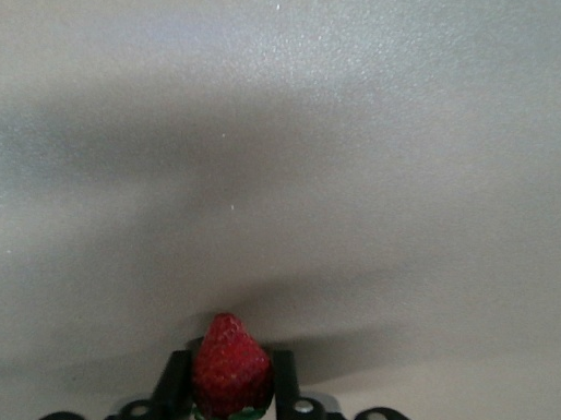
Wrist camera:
1. is the camera less than 2.2 inches away from the spot at (233, 187)
no
2. Distance between the spot at (475, 83) and the strawberry at (233, 376) please
4.8 inches
3. does the spot at (40, 301) sit closer to the lens than the spot at (51, 30) does
no
